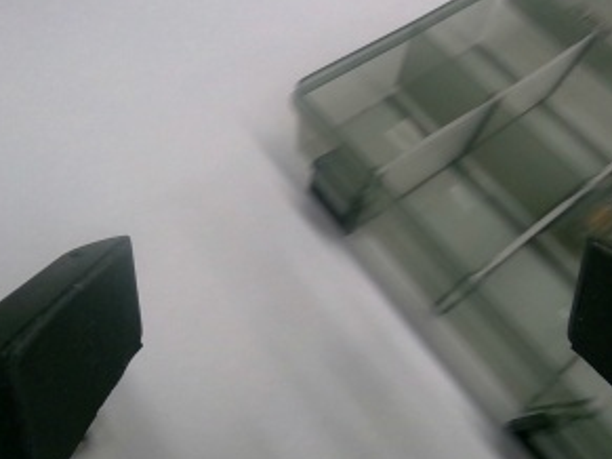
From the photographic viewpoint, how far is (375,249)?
0.193 meters

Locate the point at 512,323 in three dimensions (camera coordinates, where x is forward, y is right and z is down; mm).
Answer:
(140, 64, 29)

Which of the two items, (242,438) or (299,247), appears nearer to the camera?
(242,438)

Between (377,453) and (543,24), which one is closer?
(377,453)

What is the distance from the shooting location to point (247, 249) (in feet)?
0.628

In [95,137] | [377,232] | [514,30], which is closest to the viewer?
[377,232]

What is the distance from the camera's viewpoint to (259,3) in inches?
9.97

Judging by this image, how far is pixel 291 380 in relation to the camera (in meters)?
0.170

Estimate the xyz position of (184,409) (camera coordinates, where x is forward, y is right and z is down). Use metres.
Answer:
(0.164, -0.044, 0.065)

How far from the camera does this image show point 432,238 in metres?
0.151

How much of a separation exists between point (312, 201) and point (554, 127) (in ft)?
0.420

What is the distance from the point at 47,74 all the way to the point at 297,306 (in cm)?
16.8

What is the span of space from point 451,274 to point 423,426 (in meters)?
0.058

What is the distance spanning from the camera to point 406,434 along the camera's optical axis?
0.538 ft

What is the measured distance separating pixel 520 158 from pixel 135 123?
0.172 metres

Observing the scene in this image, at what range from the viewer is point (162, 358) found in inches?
6.75

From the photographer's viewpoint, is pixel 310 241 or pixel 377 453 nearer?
pixel 377 453

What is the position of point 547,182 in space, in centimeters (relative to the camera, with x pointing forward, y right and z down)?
(18.1, 9.7, -1.9)

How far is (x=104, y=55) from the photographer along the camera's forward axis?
0.231 meters

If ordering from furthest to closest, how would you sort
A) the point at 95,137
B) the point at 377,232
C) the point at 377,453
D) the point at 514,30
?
the point at 514,30 → the point at 95,137 → the point at 377,232 → the point at 377,453

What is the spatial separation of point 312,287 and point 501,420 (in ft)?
0.283

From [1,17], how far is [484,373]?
288mm

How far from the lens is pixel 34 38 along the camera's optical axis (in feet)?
0.767
